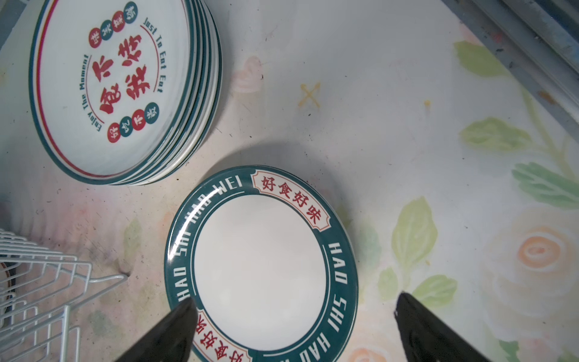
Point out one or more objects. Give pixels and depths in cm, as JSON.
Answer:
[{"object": "green-rimmed plate", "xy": [260, 263], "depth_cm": 19.5}]

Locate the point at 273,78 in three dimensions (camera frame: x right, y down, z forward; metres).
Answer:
(-0.019, -0.100, 0.195)

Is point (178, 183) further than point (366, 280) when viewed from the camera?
Yes

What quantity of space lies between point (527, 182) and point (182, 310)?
22.6 centimetres

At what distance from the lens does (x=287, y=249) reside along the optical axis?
18.6 cm

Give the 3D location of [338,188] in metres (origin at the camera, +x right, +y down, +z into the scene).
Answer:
(0.039, 0.000, 0.179)

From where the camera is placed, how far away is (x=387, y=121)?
0.17 meters

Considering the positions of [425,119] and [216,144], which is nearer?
[425,119]

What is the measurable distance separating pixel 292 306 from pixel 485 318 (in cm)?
14.8

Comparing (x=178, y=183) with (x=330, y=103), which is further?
(x=178, y=183)

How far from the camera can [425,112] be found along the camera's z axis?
0.16 m

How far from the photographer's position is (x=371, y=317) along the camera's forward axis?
17.1cm

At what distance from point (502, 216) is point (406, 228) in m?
0.07

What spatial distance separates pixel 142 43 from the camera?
0.621 feet

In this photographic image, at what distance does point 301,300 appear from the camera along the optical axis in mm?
177

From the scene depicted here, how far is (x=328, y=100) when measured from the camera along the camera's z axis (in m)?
0.18

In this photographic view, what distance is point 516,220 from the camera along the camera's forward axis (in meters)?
0.15

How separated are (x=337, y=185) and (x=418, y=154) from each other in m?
0.07
